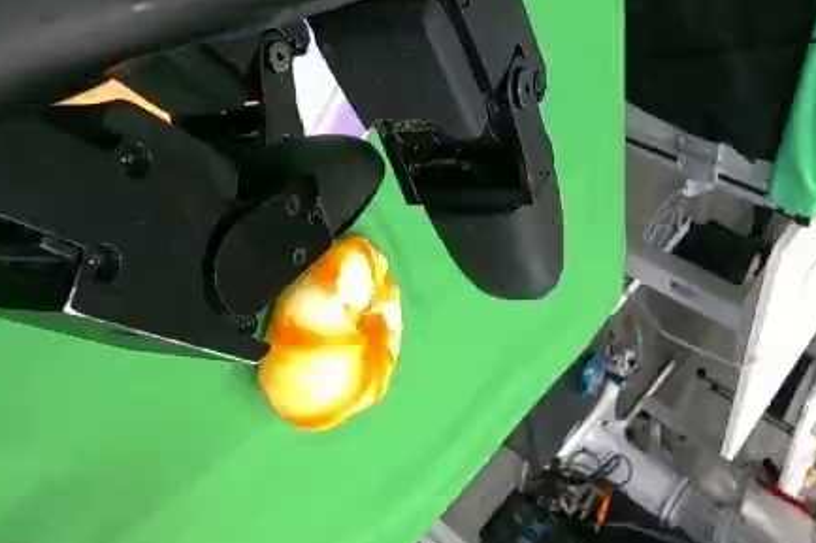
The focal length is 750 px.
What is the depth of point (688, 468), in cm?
269.9
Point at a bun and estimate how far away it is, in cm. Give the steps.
Position in the image: (330, 334)
Edge pixels: (310, 430), (358, 237)
Apparent span = sqrt((358 - 310)**2 + (430 - 237)**2) = 199 px
Physical span ~ 10.5 cm
Distance = focal length * physical span / apparent span = 750 * 10.5 / 199 = 39.6 cm
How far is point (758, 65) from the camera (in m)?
0.86
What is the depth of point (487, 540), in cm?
264.6
